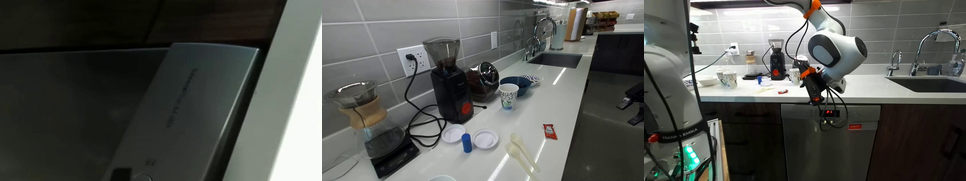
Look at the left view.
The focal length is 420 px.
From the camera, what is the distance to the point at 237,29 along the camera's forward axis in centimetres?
39.7

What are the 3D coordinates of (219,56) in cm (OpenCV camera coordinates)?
(5.1, -3.0, 37.5)

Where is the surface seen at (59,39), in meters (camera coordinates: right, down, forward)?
(-0.140, -0.069, 0.595)

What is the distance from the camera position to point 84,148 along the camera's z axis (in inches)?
17.24

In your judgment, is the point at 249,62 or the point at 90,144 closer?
the point at 249,62

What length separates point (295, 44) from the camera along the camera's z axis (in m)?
0.344

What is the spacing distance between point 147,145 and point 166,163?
0.027 metres

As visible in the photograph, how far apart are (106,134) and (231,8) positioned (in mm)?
174

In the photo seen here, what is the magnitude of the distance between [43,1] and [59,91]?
0.225 meters

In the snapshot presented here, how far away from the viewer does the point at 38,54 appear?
0.606m

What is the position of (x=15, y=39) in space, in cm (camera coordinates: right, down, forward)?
(-23.0, -8.0, 68.4)

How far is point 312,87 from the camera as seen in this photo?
1.104 feet

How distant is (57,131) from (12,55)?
22.6 centimetres

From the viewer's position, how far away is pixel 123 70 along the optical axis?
0.460 m

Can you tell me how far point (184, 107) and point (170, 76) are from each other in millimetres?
43

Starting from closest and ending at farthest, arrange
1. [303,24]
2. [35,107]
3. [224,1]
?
1. [303,24]
2. [224,1]
3. [35,107]

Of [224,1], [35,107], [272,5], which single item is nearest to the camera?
[272,5]

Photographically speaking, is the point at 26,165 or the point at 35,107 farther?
the point at 35,107

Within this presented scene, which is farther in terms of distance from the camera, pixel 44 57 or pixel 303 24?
pixel 44 57

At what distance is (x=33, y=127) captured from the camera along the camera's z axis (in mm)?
521

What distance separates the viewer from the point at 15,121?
1.827 feet

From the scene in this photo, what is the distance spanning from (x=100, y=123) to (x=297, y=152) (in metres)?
0.206

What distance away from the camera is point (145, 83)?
0.425 metres
